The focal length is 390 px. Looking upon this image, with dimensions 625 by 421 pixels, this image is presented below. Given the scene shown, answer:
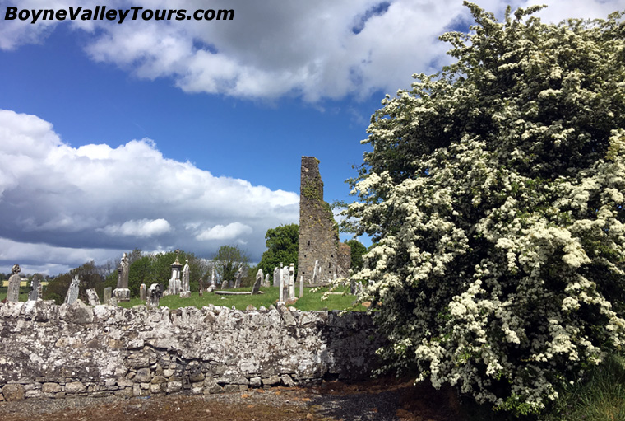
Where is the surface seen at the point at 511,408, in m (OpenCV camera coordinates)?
(3.49, 3.45, 6.75)

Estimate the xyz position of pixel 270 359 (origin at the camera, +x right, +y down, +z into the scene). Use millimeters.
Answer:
(-1235, 4341, 11242)

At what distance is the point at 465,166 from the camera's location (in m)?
8.39

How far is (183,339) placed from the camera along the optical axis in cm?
1088

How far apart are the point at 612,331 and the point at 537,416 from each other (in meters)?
2.02

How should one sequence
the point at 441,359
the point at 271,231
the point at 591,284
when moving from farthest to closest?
the point at 271,231 > the point at 441,359 > the point at 591,284

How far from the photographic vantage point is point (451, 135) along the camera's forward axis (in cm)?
1005

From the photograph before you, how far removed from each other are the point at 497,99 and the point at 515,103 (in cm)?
47

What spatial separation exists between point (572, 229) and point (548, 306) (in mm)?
1477

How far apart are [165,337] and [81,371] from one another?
7.31ft

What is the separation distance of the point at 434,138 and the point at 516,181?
2.99m

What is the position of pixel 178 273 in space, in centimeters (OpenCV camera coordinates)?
(-973, 461, 2808)

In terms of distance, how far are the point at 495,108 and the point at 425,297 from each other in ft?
15.6

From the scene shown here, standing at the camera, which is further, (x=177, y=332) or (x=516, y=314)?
(x=177, y=332)

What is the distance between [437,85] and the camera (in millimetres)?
10977

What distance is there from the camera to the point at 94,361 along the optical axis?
33.7ft

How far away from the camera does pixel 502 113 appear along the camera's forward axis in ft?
28.1

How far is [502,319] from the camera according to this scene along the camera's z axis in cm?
674

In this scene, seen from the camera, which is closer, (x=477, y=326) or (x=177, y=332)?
(x=477, y=326)

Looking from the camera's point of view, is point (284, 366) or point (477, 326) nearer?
point (477, 326)

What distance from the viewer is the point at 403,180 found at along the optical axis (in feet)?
34.6

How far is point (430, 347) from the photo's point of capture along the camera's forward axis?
7.32 meters

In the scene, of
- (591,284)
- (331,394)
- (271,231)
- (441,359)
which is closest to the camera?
(591,284)
